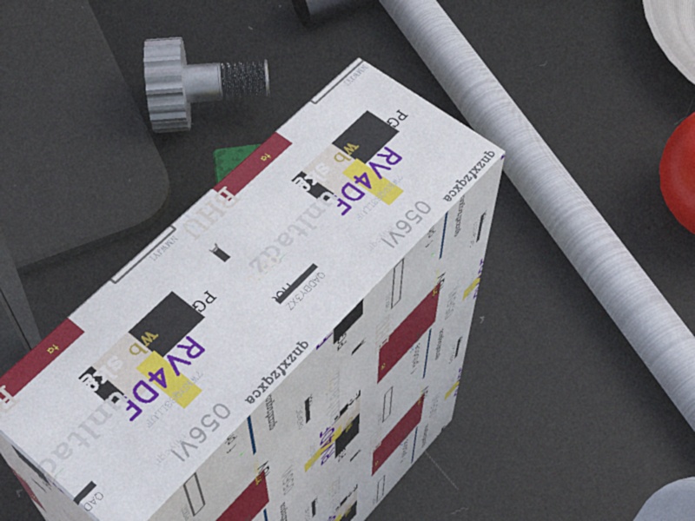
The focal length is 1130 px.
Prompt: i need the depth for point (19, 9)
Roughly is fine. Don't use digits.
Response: Six hundred thirty-five millimetres

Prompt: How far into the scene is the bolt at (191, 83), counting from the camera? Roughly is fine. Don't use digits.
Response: Five hundred seventy-nine millimetres

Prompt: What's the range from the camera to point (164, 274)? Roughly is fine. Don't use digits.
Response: Three hundred twenty millimetres

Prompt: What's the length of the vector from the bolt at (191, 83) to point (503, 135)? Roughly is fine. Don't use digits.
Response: One hundred sixty-one millimetres

